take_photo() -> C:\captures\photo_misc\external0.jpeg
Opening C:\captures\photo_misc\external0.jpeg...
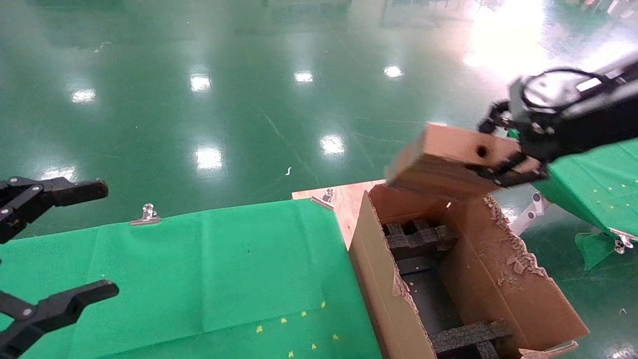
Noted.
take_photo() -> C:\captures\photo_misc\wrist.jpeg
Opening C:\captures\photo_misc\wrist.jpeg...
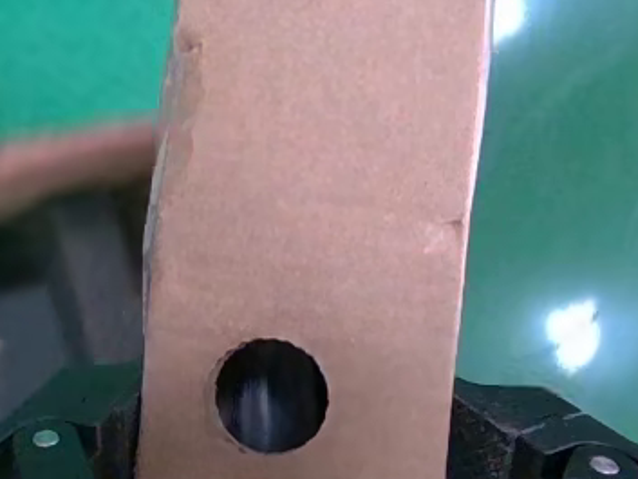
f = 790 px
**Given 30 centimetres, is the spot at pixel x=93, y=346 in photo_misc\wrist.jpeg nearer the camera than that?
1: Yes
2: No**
2

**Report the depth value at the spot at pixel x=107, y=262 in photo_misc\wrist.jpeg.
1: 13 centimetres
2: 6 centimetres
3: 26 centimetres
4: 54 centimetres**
4

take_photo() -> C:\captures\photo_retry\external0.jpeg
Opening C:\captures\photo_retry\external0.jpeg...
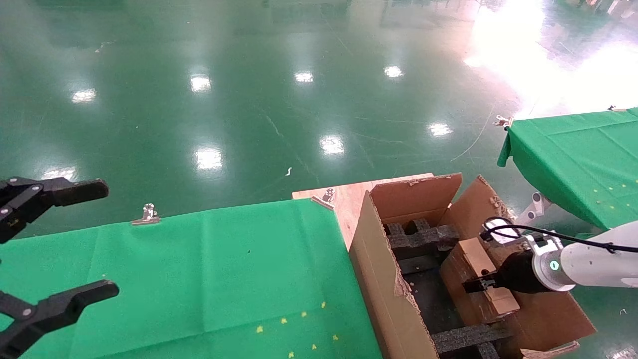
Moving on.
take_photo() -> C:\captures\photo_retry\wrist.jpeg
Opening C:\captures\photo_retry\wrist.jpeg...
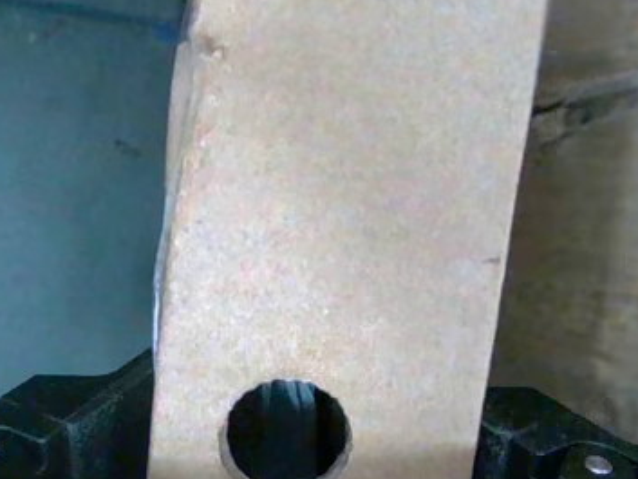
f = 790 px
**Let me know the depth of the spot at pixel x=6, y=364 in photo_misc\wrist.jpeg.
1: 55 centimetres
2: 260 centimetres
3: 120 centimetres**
1

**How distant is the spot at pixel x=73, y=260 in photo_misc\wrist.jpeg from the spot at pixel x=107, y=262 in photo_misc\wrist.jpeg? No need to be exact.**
3 centimetres.

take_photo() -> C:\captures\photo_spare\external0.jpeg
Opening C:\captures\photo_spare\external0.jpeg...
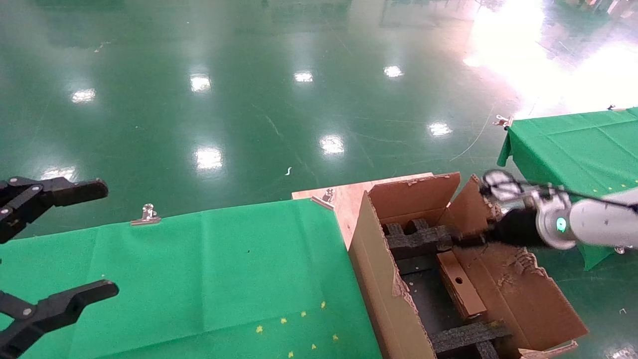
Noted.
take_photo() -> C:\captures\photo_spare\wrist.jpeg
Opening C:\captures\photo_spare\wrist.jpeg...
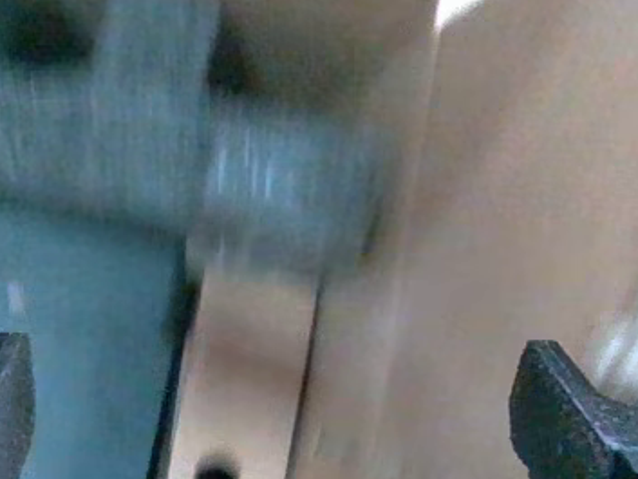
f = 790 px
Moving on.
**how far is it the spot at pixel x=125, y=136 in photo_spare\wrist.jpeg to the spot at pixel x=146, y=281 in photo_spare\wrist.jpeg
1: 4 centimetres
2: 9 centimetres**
2

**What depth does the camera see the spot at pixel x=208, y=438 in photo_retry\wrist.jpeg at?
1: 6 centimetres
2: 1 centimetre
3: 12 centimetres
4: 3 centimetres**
3

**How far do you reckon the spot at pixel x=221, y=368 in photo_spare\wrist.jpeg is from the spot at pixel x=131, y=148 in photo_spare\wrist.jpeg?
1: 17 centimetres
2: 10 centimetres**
2

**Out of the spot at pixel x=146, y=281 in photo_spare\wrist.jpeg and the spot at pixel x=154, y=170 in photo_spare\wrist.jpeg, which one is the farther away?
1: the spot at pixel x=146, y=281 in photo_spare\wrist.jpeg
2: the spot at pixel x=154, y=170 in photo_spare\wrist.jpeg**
1

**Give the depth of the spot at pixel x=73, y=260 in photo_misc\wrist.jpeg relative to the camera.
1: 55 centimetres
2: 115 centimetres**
1

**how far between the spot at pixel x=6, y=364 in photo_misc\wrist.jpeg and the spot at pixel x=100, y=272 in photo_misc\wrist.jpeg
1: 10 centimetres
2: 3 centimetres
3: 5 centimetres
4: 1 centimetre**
1

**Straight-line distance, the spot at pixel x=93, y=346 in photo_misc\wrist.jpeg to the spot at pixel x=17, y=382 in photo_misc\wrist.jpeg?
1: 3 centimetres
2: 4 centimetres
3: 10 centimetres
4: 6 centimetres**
4

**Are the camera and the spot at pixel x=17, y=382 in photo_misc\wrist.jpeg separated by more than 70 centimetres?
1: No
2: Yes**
1

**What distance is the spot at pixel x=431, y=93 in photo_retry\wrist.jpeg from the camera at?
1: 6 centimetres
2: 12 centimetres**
2

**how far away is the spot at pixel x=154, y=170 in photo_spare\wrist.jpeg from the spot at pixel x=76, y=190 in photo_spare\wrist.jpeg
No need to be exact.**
3 centimetres.

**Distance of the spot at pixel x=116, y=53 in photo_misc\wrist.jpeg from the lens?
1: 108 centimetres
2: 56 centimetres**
2

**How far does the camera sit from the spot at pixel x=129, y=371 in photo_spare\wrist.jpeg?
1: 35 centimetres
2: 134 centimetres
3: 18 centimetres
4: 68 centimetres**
1

